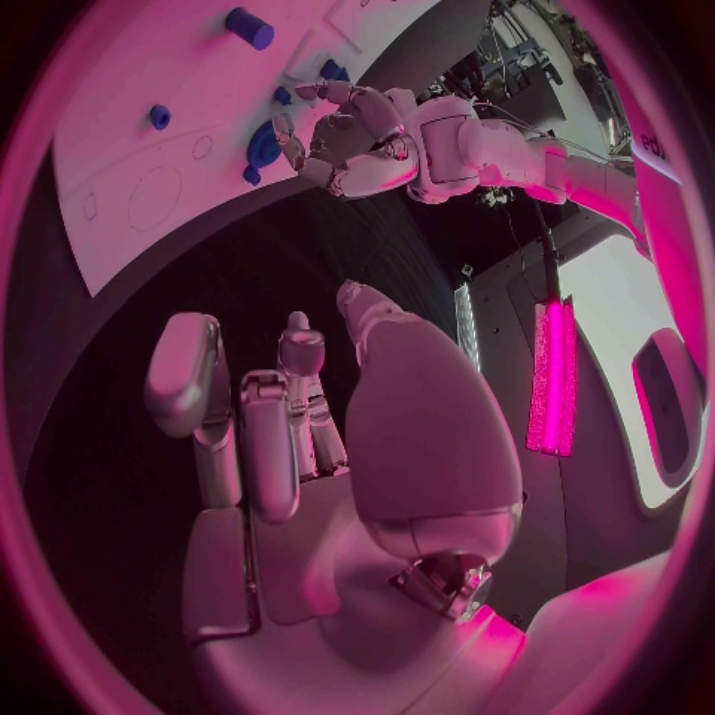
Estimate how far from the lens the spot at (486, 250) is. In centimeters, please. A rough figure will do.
232 centimeters
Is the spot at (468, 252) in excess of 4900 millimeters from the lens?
nope
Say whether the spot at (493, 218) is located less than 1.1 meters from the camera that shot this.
nope
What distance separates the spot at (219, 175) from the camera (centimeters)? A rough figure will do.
17 centimeters
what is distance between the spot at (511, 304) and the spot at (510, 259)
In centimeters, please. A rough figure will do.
81 centimeters
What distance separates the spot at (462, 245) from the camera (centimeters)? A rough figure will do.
239 centimeters
